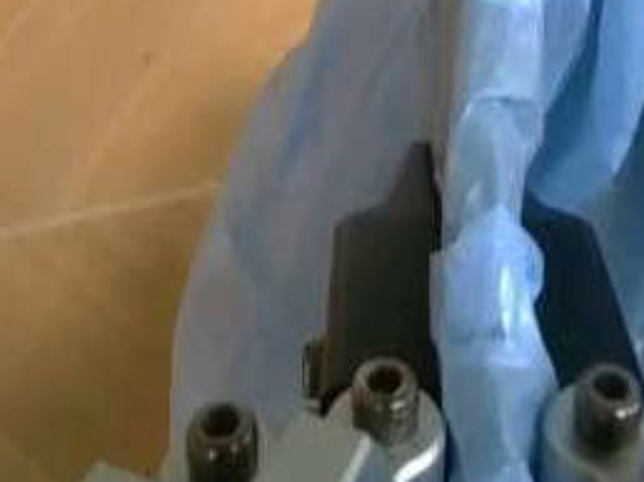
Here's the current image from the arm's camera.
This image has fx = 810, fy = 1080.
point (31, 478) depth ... 0.415 meters
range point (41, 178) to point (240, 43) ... 0.128 meters
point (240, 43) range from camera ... 0.495 meters
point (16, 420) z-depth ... 0.423 meters
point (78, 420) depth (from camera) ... 0.424 meters
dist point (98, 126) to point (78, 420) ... 0.128 meters
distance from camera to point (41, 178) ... 0.463 meters
